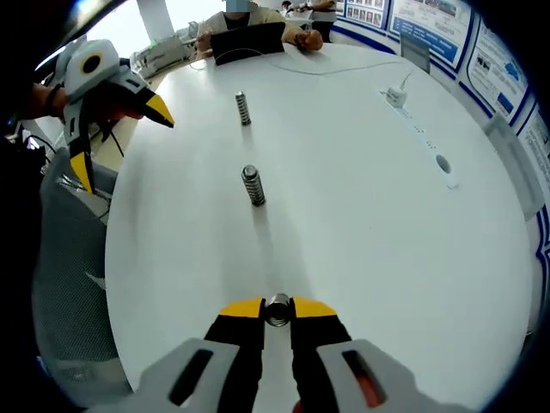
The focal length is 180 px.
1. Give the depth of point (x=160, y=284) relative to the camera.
16.5 cm
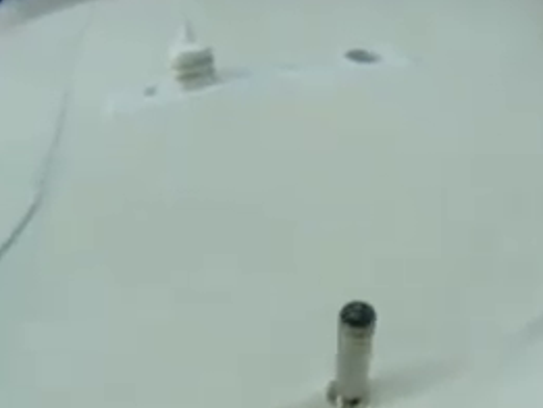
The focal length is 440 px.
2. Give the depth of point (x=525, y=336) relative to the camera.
17.5 cm
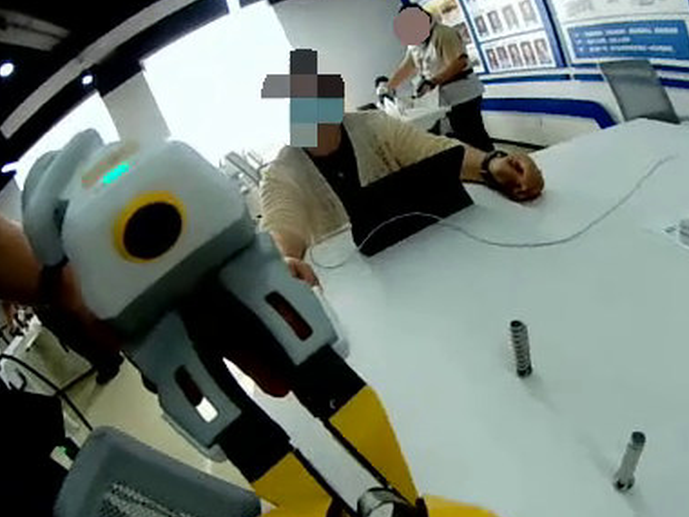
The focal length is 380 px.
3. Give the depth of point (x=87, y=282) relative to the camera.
11.5 cm
